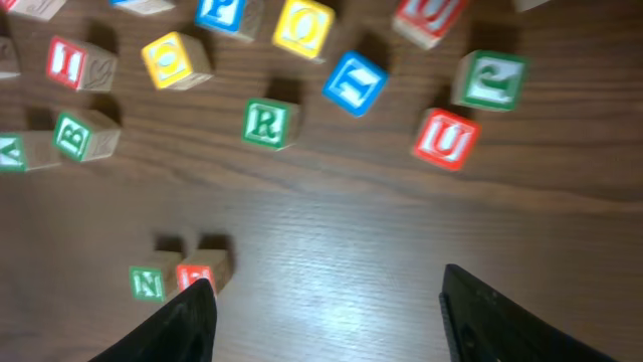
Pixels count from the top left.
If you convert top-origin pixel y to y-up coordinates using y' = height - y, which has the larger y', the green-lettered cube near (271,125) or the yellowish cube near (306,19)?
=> the yellowish cube
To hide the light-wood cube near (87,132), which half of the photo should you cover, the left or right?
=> left
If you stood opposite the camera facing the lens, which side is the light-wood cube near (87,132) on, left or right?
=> right
